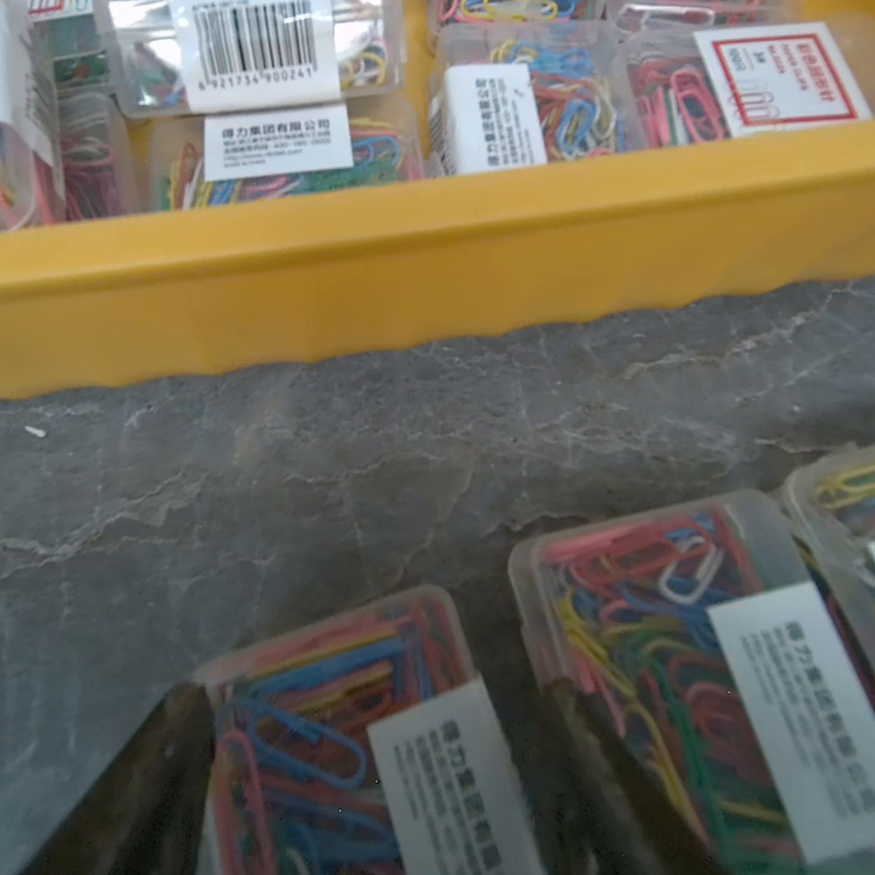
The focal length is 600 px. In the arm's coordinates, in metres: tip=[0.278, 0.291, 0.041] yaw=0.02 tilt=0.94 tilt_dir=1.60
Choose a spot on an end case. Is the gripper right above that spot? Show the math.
End case: pixel (331, 724)
Spot straight below the gripper: (378, 709)
Gap right in the picture ≈ -0.008 m
Gap up in the picture ≈ -0.002 m
Picture right, in the arm's axes = (cos(yaw), sin(yaw)) = (cos(0.02), sin(0.02)) = (1.000, 0.020)
Picture up, in the arm's axes = (-sin(yaw), cos(yaw)) = (-0.020, 1.000)
Move = gap right × picture right + gap up × picture up = -0.008 × (1.000, 0.020) + (-0.002) × (-0.020, 1.000) = (-0.008, -0.002) m
Target = tip + move = (0.278, 0.291) + (-0.008, -0.002) = (0.270, 0.289) m
Distance to move = √((-0.008)² + (-0.002)²) = 0.008 m
Lined up (within 0.02 m)? 0.008 < 0.02, so yes
